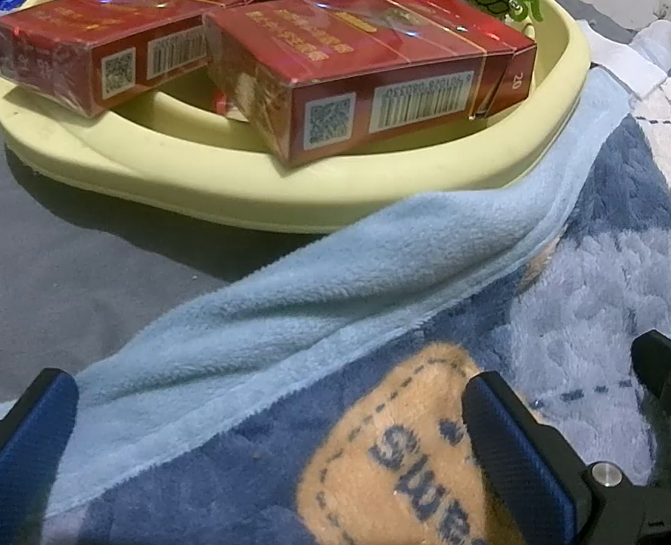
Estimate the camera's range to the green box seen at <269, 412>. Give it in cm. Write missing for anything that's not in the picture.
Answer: missing
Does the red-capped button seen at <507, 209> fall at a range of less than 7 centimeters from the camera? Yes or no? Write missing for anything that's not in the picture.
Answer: missing
